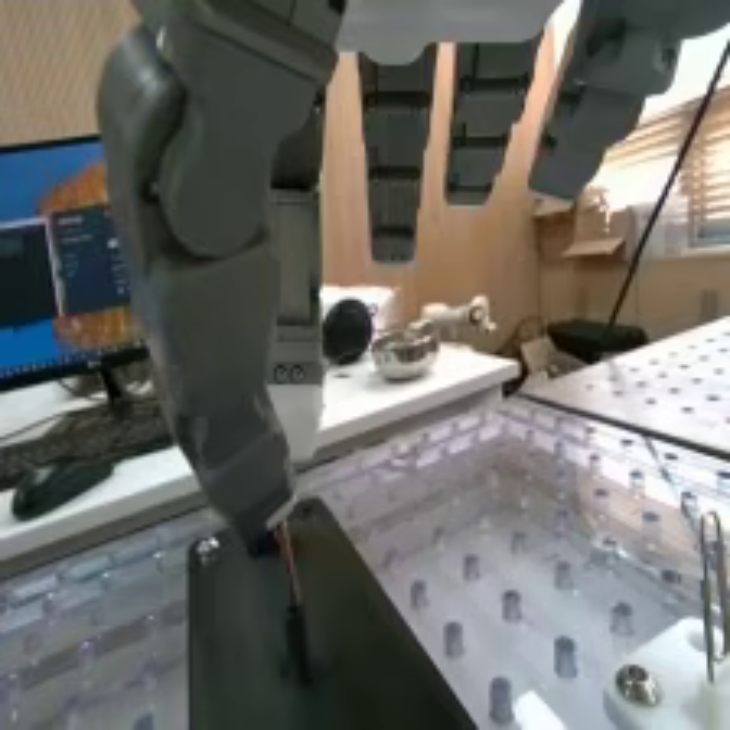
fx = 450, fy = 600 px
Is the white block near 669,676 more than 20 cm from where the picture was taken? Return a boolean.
False
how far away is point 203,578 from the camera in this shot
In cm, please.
19.3 cm.
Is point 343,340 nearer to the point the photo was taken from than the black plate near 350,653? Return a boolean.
False
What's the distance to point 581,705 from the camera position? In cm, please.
12.2 cm.
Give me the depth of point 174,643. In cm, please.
17.5 cm.
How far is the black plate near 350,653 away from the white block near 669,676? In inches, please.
3.5 in.
